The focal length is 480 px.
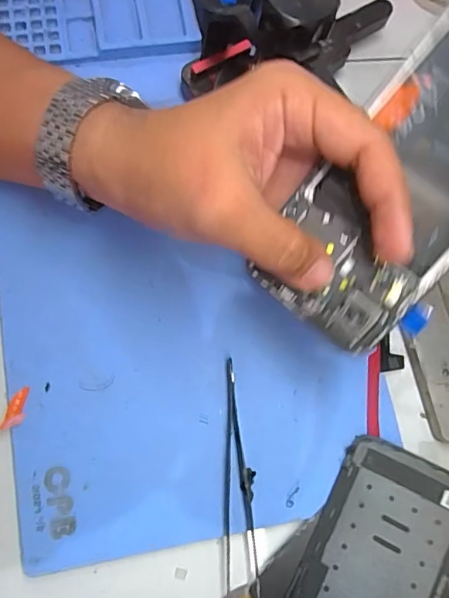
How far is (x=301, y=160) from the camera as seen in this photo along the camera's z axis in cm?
22.5

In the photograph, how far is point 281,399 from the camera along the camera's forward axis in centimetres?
28.6

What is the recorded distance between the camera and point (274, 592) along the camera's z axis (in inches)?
10.30

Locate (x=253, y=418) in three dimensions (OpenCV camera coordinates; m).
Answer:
(0.017, 0.070, 0.281)

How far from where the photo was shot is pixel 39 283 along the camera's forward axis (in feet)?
0.950

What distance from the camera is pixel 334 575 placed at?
0.855 feet

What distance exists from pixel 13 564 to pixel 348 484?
0.190 meters

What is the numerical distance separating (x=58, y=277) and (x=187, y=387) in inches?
4.07

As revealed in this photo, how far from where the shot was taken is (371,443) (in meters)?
0.280

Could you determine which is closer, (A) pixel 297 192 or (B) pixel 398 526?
(A) pixel 297 192

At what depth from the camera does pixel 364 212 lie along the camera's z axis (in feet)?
0.706

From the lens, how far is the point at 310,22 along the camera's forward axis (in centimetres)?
22.1

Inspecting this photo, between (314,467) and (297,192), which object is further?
(314,467)

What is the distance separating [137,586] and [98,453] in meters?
0.075

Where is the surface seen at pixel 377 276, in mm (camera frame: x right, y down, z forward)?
(69, -10, 225)

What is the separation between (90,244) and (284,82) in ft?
0.518

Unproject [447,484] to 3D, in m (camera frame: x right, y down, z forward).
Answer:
(0.121, 0.102, 0.268)

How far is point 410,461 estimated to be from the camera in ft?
0.899

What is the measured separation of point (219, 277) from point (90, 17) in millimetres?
203

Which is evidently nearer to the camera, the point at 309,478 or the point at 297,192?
the point at 297,192

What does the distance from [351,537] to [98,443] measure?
0.488 ft
